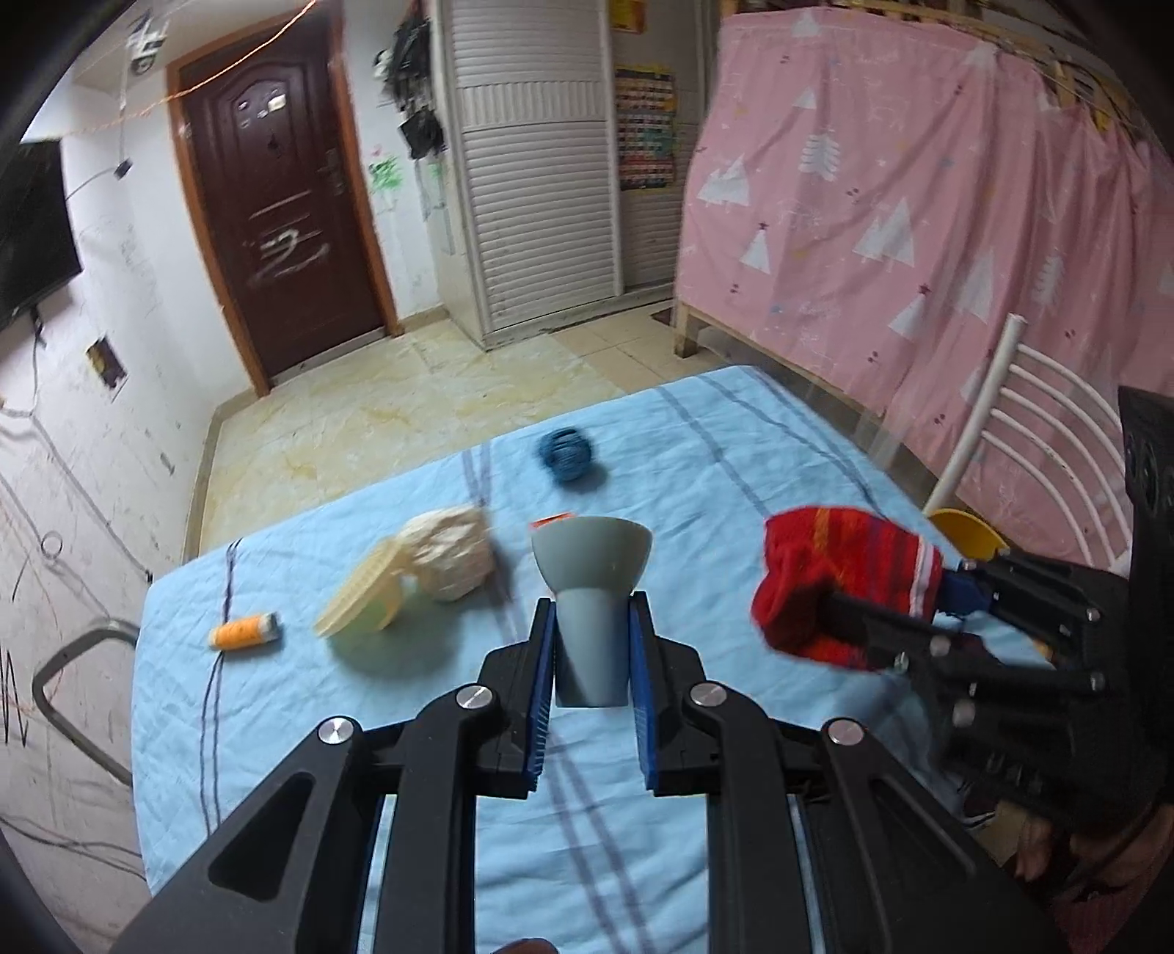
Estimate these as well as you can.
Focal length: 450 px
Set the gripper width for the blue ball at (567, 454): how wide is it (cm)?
3.4 centimetres

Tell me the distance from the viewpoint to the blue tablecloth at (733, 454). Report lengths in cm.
30.6 centimetres

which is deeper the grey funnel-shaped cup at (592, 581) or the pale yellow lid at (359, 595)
the pale yellow lid

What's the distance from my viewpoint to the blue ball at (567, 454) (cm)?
28.3 centimetres

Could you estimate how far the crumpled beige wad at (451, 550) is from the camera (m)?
0.225 metres

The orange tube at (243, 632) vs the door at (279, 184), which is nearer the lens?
the orange tube

